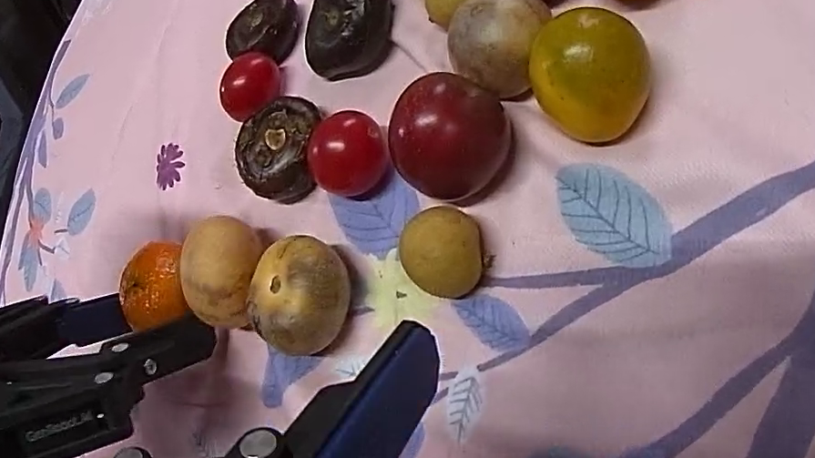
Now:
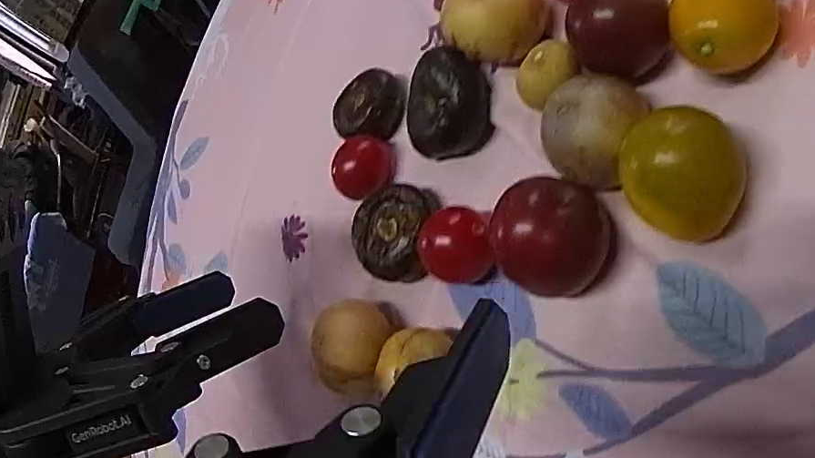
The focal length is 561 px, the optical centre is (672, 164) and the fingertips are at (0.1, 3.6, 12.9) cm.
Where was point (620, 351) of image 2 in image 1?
[516, 256]
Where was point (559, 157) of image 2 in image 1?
[466, 57]
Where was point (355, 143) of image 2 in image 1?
[247, 60]
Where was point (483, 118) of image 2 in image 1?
[383, 36]
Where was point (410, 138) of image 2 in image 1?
[306, 56]
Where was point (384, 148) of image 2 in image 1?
[276, 69]
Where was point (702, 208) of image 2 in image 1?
[612, 96]
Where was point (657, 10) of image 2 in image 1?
out of view
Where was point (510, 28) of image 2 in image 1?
out of view
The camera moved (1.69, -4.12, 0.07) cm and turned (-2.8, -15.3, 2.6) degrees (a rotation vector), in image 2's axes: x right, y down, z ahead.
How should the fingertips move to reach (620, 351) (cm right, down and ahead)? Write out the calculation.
Match in image 1: (516, 256)
Lens distortion: small
Corrected for the turn = (516, 256) rotated by (2.8, 15.3, -2.6) degrees = (674, 228)
Shift in y = 228 - 351 = -123 px
Pixels from centre = 228 - 164 = 64 px
Depth = (focal length * move down - pixels from centre * move ahead) / shift = (561 * (-4.12) - 64 * 0.07) / (-123) = (-2311.32 - 4.48) / (-123) = -2315.8 / (-123) = 18.8 cm
Right of the camera: about -1.8 cm
Down from the camera: about 6.5 cm
Offset = (right, down, depth) - fingertips = (-1.8, 6.5, 18.8) - (0.1, 3.6, 12.9) = (-1.9, 2.9, 5.9) cm
Between the fingers? no
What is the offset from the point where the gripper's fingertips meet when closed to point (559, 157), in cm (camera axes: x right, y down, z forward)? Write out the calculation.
Match in image 1: (466, 57)
Lens distortion: small
Corrected for the turn = (466, 57) rotated by (2.8, 15.3, -2.6) degrees = (618, 41)
Shift in y = 41 - 157 = -116 px
Pixels from centre = 41 - 164 = -123 px
Depth = (focal length * move down - pixels from centre * move ahead) / shift = (561 * (-4.12) - (-123) * 0.07) / (-116) = (-2311.32 - (-8.61)) / (-116) = -2302.71 / (-116) = 19.9 cm
Right of the camera = (x - centre x) * depth / focal length = (559 - 672) * 19.9 / 561 = -4.0 cm
Down from the camera = (y - centre y) * depth / focal length = (157 - 164) * 19.9 / 561 = -0.2 cm
Offset = (right, down, depth) - fingertips = (-4.0, -0.2, 19.9) - (0.1, 3.6, 12.9) = (-4.1, -3.8, 7.0) cm
Between the fingers? no
